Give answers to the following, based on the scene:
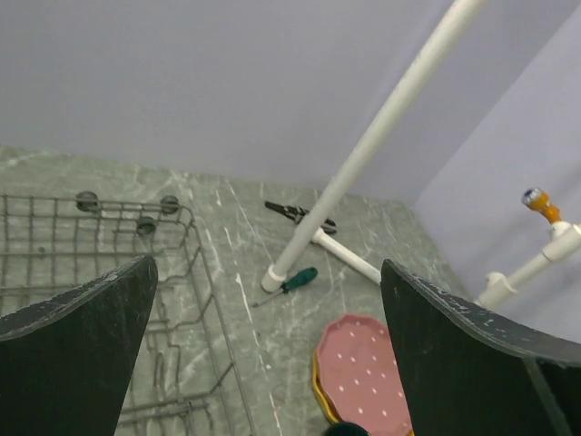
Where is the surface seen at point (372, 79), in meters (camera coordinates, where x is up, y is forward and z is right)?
(0.287, 0.816, 0.170)

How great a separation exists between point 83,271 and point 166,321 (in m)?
0.144

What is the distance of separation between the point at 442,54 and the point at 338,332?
43.5 centimetres

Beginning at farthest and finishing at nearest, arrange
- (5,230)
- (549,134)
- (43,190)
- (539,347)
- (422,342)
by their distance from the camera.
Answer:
(549,134) → (43,190) → (5,230) → (422,342) → (539,347)

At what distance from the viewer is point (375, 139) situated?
0.483m

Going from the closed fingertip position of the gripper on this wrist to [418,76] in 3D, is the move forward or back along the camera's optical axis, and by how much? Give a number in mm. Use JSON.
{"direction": "forward", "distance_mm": 283}

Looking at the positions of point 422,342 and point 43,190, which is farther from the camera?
point 43,190

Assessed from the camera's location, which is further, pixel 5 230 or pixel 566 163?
pixel 566 163

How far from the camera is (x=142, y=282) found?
0.135m

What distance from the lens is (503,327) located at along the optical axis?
84mm

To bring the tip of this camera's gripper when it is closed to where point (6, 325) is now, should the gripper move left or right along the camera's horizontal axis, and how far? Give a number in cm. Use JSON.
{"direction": "left", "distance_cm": 5.1}

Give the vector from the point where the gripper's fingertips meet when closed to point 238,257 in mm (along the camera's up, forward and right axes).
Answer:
(-55, 576, -88)

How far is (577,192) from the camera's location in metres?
0.802

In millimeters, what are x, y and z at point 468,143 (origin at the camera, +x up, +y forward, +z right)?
(196, 1033, 467)

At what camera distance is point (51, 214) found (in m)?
0.617

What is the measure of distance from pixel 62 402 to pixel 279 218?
0.776 m

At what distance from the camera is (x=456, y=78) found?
2.892ft

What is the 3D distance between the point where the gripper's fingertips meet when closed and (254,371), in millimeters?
477

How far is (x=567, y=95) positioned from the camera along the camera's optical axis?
0.839 meters

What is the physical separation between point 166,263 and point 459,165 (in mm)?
801

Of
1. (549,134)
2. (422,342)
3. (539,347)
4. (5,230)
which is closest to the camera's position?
(539,347)

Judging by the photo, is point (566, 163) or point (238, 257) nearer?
point (238, 257)

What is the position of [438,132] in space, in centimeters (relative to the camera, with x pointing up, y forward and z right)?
(21.5, 99.0, 37.2)

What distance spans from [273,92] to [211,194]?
244 mm

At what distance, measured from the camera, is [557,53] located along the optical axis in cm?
86.5

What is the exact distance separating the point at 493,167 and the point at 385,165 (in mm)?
259

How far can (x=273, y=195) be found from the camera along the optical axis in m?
0.911
